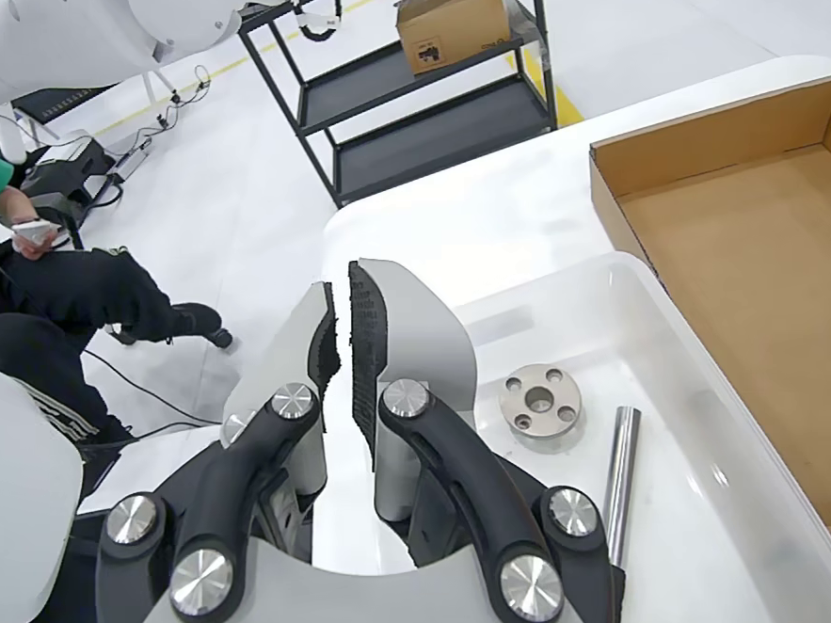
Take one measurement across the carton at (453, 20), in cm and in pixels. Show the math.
Actual span ≈ 30.9 cm
Edge pixels: (400, 38), (513, 1)
Apparent span = √((513 − 400)² + (38 − 1)²) = 119 px
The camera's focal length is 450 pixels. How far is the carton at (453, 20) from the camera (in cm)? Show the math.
Depth = focal length × actual span / apparent span = 450 × 30.9 / 119 = 116.8 cm
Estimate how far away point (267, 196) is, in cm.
194.1
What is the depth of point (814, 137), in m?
0.364
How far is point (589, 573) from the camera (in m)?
0.063
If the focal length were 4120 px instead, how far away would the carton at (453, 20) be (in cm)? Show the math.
Depth = focal length × actual span / apparent span = 4120 × 30.9 / 119 = 1069.8 cm
